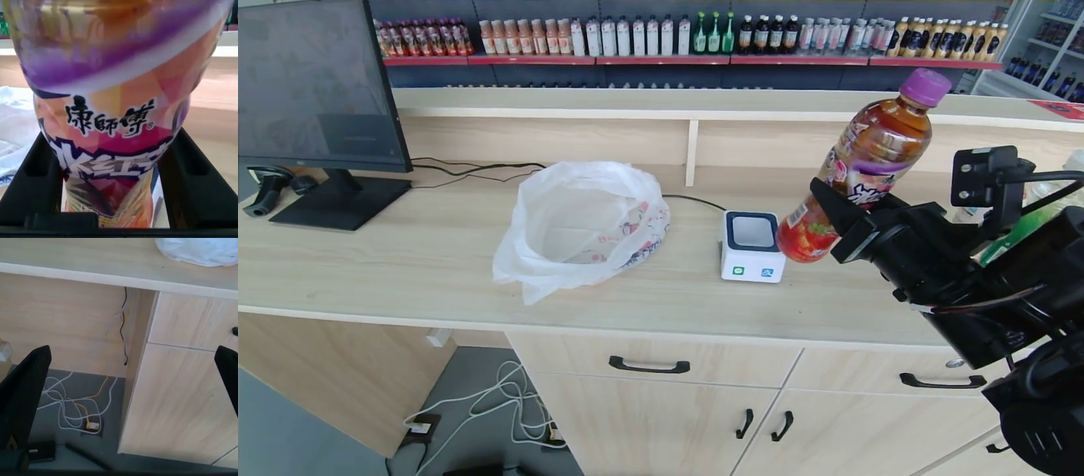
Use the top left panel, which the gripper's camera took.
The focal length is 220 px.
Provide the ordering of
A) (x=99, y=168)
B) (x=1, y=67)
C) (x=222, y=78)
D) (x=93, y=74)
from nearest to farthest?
(x=93, y=74)
(x=99, y=168)
(x=222, y=78)
(x=1, y=67)

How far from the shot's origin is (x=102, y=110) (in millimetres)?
60

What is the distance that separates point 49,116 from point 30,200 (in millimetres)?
29

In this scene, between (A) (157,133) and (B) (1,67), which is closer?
(A) (157,133)

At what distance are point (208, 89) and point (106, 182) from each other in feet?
1.602

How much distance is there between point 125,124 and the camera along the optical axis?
6.5 cm

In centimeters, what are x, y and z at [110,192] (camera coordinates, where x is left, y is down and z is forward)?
(0.4, 3.0, 8.9)

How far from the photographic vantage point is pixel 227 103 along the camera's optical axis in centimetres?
51.7

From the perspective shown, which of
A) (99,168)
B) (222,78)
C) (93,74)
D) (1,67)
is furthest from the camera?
(1,67)

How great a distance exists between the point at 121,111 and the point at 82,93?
12 mm

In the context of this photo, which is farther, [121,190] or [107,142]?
[121,190]

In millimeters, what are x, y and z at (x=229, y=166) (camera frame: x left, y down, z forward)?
(-177, 77, 369)

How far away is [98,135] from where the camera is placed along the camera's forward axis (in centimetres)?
6.7

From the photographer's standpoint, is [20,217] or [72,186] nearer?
[20,217]

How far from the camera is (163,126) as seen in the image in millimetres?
71

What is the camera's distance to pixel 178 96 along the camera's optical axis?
0.066m

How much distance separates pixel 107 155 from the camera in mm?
73

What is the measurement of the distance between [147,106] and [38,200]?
4.6cm

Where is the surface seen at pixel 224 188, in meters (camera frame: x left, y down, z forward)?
(-0.036, 0.024, 0.078)

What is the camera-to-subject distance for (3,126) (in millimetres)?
486

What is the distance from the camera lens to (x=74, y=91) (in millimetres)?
57

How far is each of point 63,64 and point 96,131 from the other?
0.023m
